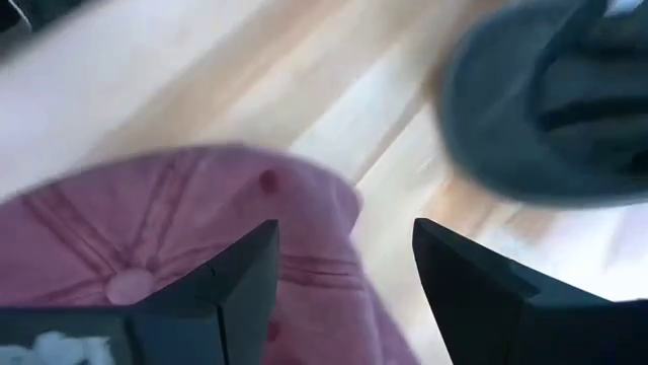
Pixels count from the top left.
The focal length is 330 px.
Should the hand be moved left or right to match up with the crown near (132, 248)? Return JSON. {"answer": "left"}
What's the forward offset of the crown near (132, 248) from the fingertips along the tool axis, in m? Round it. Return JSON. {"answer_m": 0.05}
